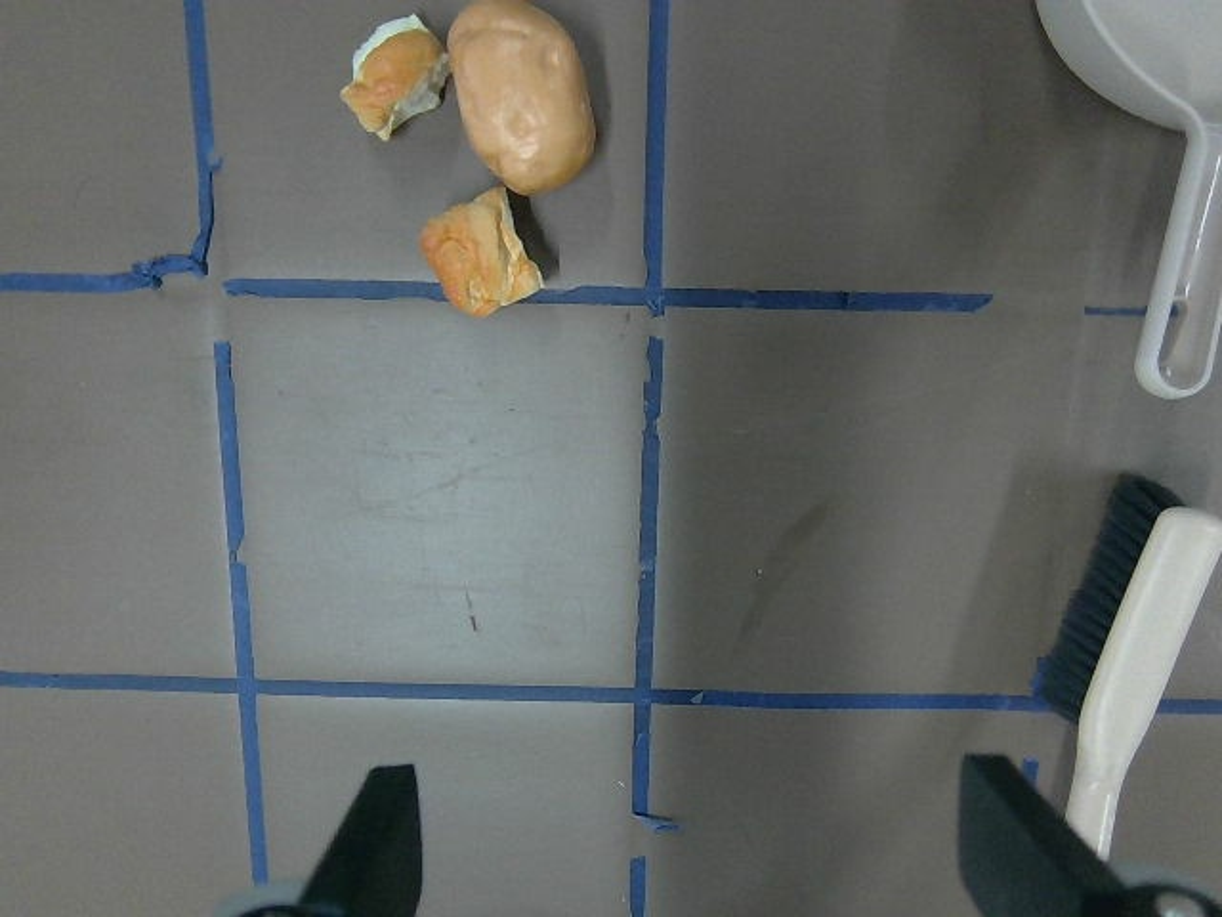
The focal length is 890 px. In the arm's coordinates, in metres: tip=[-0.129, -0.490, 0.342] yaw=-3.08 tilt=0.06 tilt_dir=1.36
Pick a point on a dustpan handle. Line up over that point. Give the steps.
Dustpan handle: at (1177, 344)
Going straight down, the gripper lands at: (652, 456)
Error right in the picture ≈ 0.247 m
Error up in the picture ≈ 0.060 m
Picture right, in the arm's axes = (cos(yaw), sin(yaw)) = (cos(-3.08), sin(-3.08)) = (-0.998, -0.062)
Picture up, in the arm's axes = (-sin(yaw), cos(yaw)) = (0.062, -0.998)
Move = error right · picture right + error up · picture up = 0.247 · (-0.998, -0.062) + 0.060 · (0.062, -0.998) = (-0.243, -0.075) m
New position = tip + move = (-0.129, -0.490) + (-0.243, -0.075) = (-0.372, -0.565) m
Length of the move = √((-0.243)² + (-0.075)²) = 0.254 m
Lined up before the move (within 0.02 m)? 0.254 ≥ 0.02, so no
